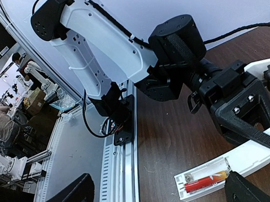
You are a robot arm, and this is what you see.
Distance from the fingertips to the remote control @ (251,159): 9.9cm.
The sideways correction needed to align the end effector with the red-orange battery @ (205,181) is 4.5cm to the right.
The along-axis distance from the fingertips to the red-orange battery @ (205,181) works out to 3.4cm.
